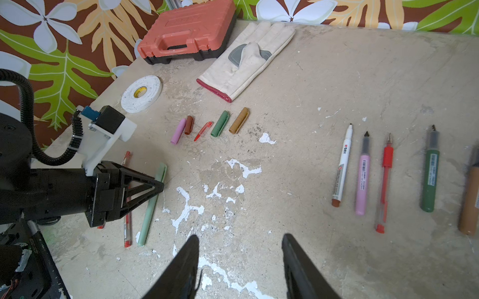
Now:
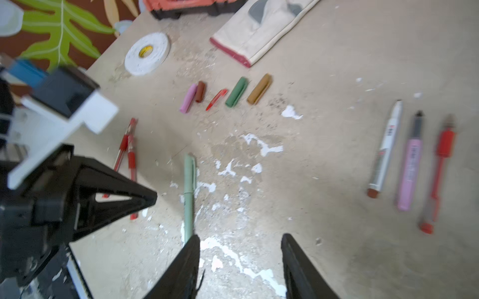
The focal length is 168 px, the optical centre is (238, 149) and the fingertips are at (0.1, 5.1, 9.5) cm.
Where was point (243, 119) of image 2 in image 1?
[226, 147]
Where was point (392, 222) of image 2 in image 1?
[353, 227]
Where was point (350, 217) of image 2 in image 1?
[319, 225]
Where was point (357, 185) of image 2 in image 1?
[323, 197]
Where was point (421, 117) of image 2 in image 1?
[368, 137]
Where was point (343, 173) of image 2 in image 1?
[312, 188]
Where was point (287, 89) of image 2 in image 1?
[263, 119]
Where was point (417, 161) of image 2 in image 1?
[367, 173]
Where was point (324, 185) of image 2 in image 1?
[297, 199]
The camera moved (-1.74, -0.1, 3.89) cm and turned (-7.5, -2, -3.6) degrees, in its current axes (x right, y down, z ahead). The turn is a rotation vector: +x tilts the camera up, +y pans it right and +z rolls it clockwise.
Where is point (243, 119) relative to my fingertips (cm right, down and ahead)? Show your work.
Same point in image 1: (226, 147)
Lens distortion: small
Corrected for the turn = (226, 147) rotated by (7.5, 2, 3.6) degrees = (233, 124)
Shift in x = 233 - 243 = -10 px
Pixels from centre = 233 - 238 = -5 px
Depth = (focal length * move right - pixels from centre * move ahead) / shift = (168 * (-1.74) - (-5) * 3.89) / (-10) = (-292.32 - (-19.45)) / (-10) = -272.87 / (-10) = 27.3 cm
Right of the camera ≈ 0.8 cm
Down from the camera ≈ -4.4 cm
Offset = (right, down, depth) - fingertips = (0.8, -4.4, 27.3) - (0.1, 5.1, 9.5) = (0.7, -9.5, 17.8) cm
Would closing now pinch that exact spot? no
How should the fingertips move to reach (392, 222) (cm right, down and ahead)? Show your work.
Same point in image 1: (353, 227)
Lens distortion: small
Corrected for the turn = (353, 227) rotated by (7.5, 2, 3.6) degrees = (351, 210)
Shift in x = 351 - 392 = -41 px
Pixels from centre = 351 - 238 = 113 px
Depth = (focal length * move right - pixels from centre * move ahead) / shift = (168 * (-1.74) - 113 * 3.89) / (-41) = (-292.32 - 439.57) / (-41) = -731.89 / (-41) = 17.9 cm
Right of the camera ≈ 16.4 cm
Down from the camera ≈ 7.3 cm
Offset = (right, down, depth) - fingertips = (16.4, 7.3, 17.9) - (0.1, 5.1, 9.5) = (16.3, 2.2, 8.4) cm
Would closing now pinch that exact spot? no
